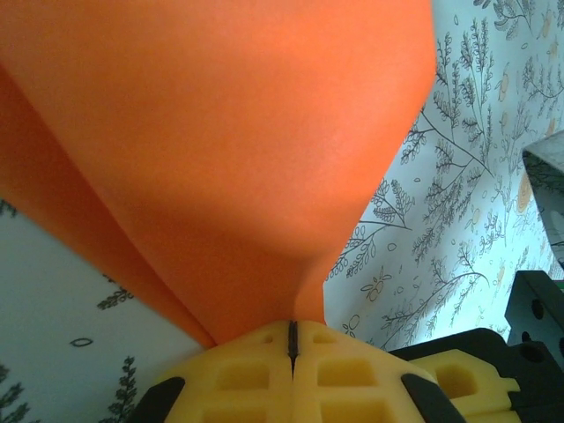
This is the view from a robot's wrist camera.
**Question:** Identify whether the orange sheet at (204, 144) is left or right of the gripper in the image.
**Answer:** left

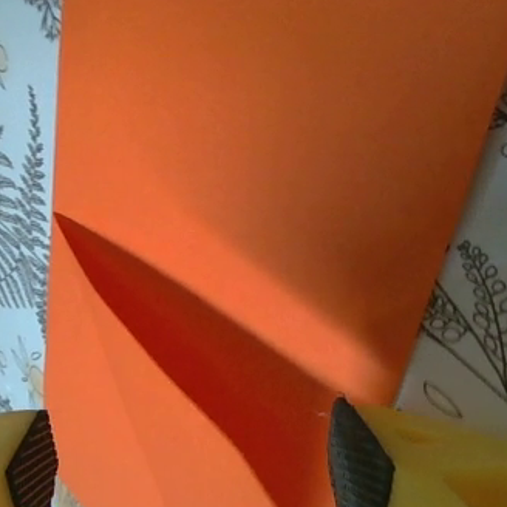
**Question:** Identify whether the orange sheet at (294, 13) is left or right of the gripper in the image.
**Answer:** right

